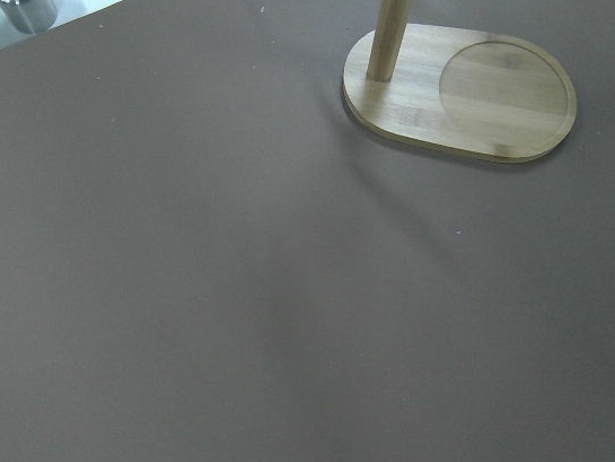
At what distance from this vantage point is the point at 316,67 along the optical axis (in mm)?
512

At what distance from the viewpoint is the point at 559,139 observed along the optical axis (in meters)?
0.479

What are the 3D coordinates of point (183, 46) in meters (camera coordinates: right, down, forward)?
(-0.121, -0.180, 0.516)

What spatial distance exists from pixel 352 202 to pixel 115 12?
311mm

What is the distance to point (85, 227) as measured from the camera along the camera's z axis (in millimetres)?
445

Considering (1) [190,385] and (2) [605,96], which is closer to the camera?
(1) [190,385]

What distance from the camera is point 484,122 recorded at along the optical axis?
1.588ft

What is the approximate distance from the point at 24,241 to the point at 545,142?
1.519ft

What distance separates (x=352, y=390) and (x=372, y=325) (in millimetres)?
53

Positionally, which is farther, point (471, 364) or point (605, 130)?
point (605, 130)

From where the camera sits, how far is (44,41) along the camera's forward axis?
1.690ft

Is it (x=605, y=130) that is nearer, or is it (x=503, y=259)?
(x=503, y=259)

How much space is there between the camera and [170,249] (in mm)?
440

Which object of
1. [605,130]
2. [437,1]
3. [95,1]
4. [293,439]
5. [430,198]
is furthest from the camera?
[95,1]

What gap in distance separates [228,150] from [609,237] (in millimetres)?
341

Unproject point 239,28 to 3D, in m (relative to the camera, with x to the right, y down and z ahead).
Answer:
(-0.067, -0.201, 0.526)

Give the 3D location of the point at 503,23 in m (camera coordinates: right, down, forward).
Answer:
(0.198, -0.210, 0.537)

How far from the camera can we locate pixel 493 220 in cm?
45.7

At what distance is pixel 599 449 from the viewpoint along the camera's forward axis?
1.281ft

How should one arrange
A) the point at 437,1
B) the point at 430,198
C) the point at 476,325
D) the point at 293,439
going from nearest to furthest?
the point at 293,439, the point at 476,325, the point at 430,198, the point at 437,1

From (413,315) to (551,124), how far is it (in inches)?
8.78

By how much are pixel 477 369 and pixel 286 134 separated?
0.851ft

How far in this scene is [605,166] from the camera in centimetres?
48.0
